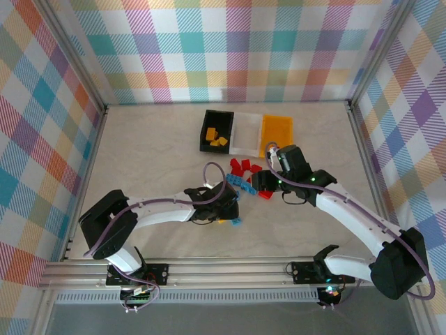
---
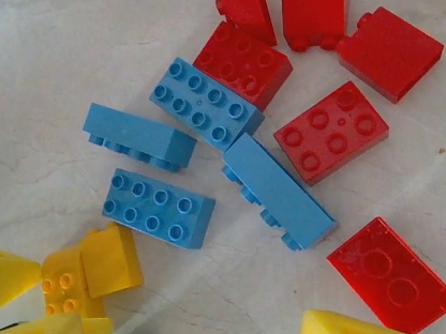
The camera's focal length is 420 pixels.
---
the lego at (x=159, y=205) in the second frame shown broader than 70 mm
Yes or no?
no
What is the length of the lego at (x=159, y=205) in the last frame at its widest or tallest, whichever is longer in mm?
65 mm
